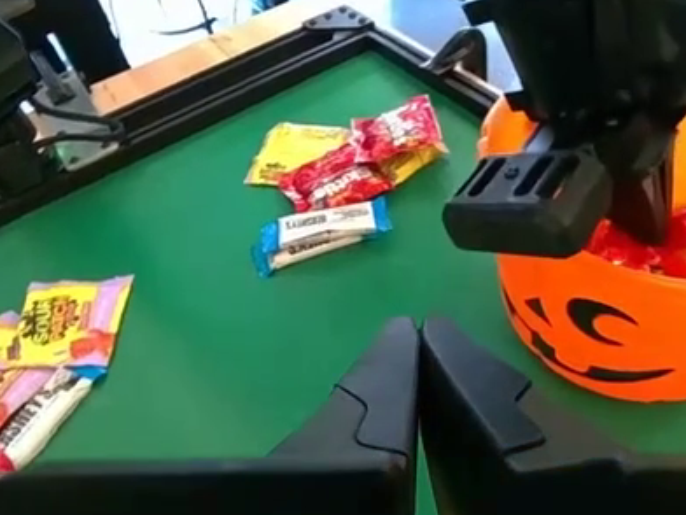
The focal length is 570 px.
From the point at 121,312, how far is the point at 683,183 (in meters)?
0.39

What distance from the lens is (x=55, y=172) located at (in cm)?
52.4

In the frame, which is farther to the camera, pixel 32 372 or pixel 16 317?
pixel 16 317

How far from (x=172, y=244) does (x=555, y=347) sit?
30.7 centimetres

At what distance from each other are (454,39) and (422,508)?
16.11 inches

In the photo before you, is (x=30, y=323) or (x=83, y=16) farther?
(x=83, y=16)

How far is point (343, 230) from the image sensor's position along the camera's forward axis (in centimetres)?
41.5

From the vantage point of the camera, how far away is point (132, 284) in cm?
44.0

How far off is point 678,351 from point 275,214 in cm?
31.0

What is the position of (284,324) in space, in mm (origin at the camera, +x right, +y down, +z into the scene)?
(-39, 46, 391)

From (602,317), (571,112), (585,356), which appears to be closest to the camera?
(571,112)

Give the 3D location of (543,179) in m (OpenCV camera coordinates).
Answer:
(0.069, -0.027, 0.191)

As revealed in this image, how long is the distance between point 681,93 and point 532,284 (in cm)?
10.3

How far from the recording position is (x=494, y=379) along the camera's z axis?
0.246 ft

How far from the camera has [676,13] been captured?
0.18 meters

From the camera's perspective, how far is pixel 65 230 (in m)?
0.50

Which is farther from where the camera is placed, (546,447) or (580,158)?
(580,158)

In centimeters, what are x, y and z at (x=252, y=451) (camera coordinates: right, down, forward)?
(-5.2, 11.2, 33.5)

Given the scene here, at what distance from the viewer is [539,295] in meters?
0.27

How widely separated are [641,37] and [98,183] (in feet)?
1.57

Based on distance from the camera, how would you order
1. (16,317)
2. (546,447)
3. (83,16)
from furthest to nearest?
(83,16), (16,317), (546,447)

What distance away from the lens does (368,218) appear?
1.382 feet

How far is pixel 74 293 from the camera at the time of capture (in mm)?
433
